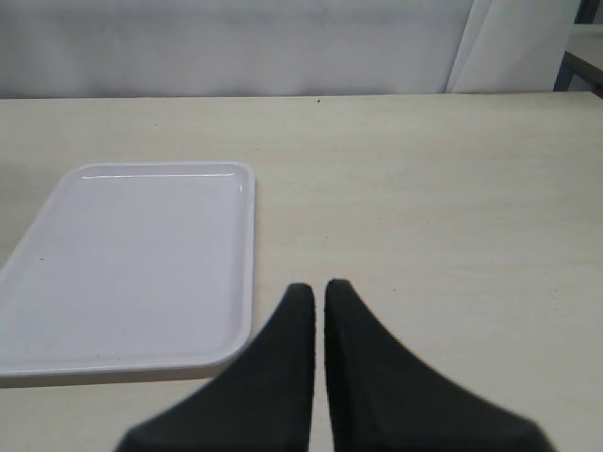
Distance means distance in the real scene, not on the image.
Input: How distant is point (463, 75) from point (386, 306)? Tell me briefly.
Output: Point (386, 306) and point (463, 75) are 47.7 cm apart.
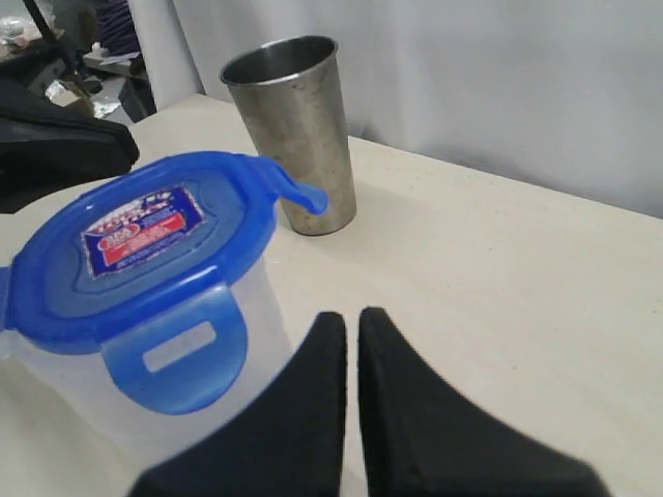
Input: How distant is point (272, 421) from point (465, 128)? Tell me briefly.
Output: Point (465, 128) and point (272, 421) are 44.3 cm apart.
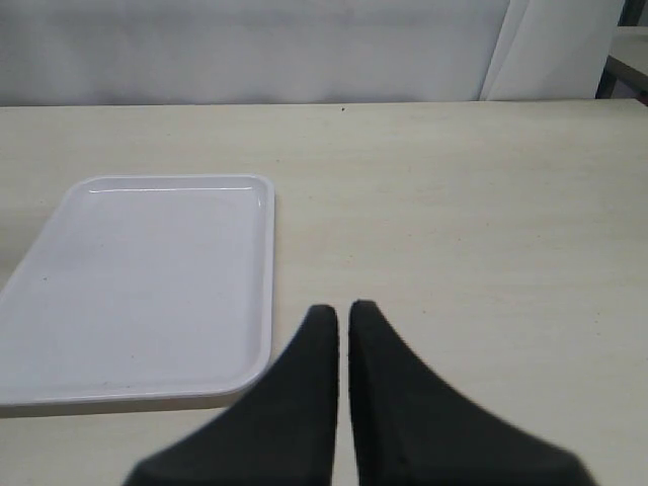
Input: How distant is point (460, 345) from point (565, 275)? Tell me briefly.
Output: Point (565, 275) and point (460, 345) are 12.9 cm apart.
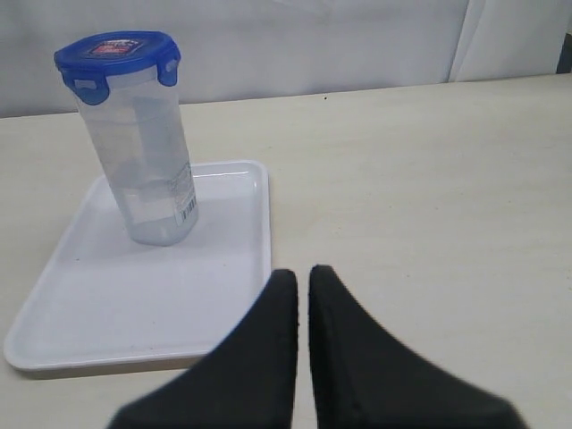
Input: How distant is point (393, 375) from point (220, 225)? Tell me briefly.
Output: Point (220, 225) and point (393, 375) are 38.7 cm apart.
